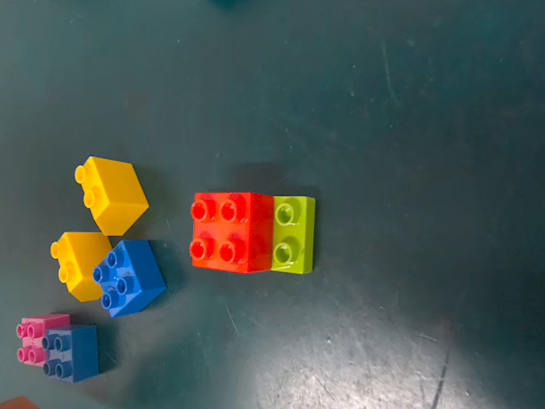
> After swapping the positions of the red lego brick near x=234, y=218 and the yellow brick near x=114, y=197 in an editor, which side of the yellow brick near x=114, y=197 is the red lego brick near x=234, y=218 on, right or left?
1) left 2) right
1
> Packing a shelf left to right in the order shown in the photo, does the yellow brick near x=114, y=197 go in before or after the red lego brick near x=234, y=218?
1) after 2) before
2
